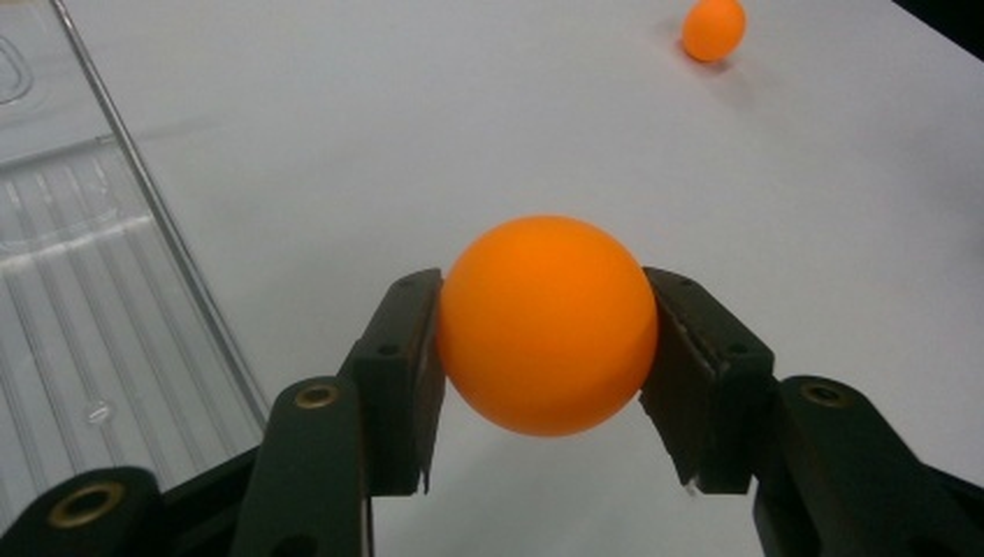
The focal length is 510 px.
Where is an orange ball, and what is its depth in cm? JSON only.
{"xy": [548, 326], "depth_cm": 6.7}
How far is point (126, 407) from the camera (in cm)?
17.7
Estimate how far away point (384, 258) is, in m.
0.226
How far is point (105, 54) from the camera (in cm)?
24.9
